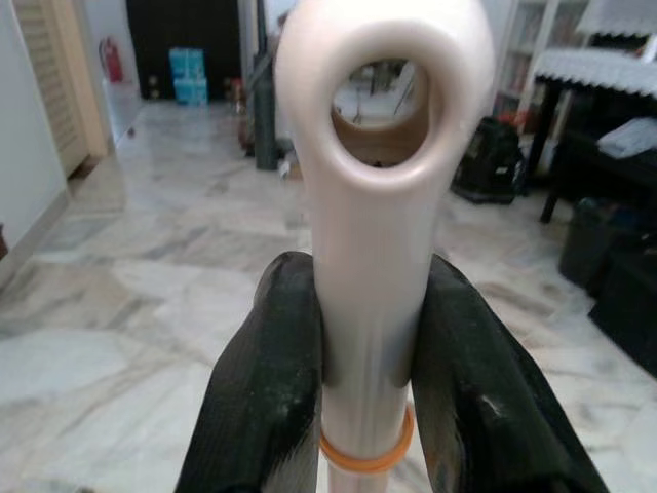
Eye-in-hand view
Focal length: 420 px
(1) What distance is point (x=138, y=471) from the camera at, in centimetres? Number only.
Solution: 85.1
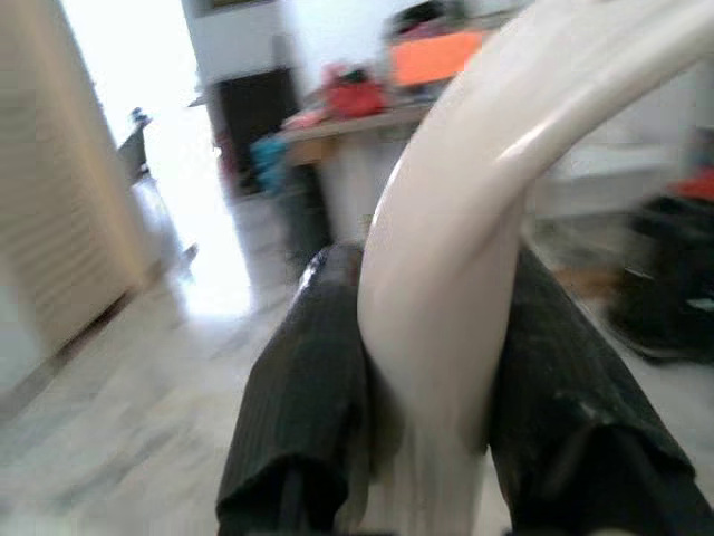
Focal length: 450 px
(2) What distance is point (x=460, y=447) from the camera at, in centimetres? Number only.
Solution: 6.9
